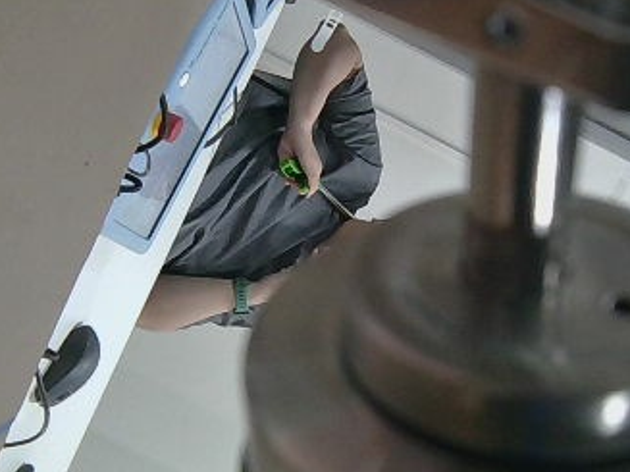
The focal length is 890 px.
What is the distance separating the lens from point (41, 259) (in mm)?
574

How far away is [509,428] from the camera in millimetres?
126

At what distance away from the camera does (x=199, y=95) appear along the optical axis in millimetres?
996

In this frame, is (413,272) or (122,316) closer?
(413,272)

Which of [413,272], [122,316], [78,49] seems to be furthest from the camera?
[122,316]

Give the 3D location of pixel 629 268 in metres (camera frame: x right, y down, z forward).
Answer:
(0.054, 0.006, 0.149)

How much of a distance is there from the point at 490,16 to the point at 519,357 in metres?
0.050

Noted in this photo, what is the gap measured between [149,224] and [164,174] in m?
0.071

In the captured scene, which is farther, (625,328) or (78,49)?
(78,49)

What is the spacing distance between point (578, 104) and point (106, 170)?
50.1cm

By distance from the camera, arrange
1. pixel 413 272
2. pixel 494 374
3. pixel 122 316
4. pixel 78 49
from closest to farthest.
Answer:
pixel 494 374 < pixel 413 272 < pixel 78 49 < pixel 122 316

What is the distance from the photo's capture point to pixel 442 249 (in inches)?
6.06

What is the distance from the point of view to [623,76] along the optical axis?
120mm

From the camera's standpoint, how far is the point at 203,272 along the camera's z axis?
175.3 centimetres

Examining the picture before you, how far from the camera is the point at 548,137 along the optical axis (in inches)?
5.27

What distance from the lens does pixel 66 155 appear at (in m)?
0.529

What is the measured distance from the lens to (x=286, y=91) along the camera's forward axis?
1.713 meters

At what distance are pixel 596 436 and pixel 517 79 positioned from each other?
2.09 inches

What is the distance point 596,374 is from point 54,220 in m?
0.481

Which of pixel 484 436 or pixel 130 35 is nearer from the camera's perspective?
pixel 484 436

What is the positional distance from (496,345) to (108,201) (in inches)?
21.00

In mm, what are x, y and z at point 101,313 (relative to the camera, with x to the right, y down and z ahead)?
(-275, 100, 1178)

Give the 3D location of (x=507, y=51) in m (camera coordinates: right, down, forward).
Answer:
(0.027, -0.026, 0.126)
